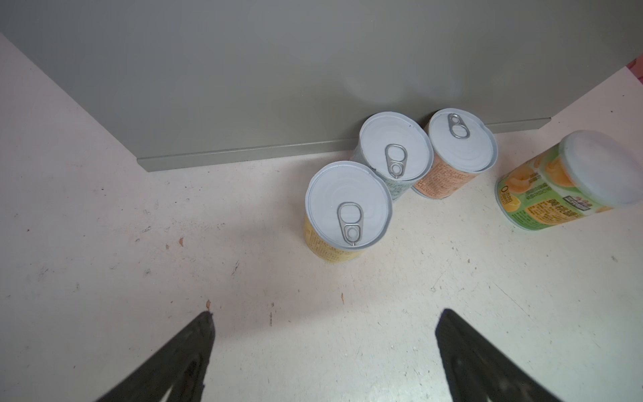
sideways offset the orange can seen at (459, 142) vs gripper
142 mm right
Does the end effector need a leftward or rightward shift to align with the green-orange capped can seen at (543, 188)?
right
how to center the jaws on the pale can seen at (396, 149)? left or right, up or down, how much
73 mm right / 29 mm up
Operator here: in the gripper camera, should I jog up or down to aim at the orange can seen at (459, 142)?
up
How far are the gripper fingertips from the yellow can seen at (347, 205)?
108 mm
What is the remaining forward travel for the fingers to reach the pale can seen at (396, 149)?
151 mm
